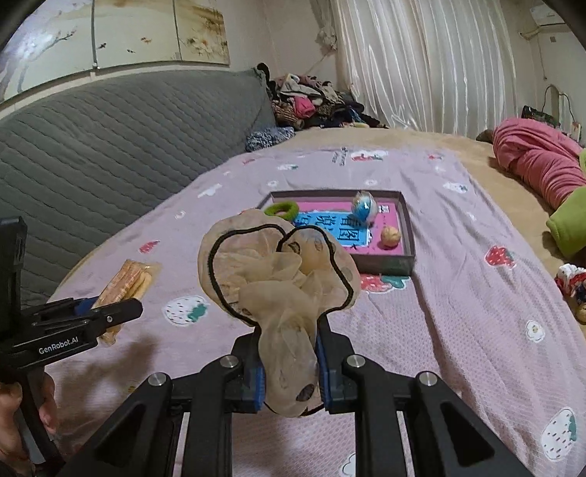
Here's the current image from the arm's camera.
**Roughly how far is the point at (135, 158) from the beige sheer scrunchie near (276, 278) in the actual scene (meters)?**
0.865 meters

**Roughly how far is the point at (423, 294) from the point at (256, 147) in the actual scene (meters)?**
1.262 meters

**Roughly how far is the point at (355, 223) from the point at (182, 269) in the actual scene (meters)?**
0.334 meters

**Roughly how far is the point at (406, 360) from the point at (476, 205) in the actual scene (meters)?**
0.442 meters

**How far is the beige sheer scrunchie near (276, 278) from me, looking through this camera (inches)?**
The beige sheer scrunchie near (276, 278) sits about 4.2 inches away.

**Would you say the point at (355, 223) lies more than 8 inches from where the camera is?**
yes

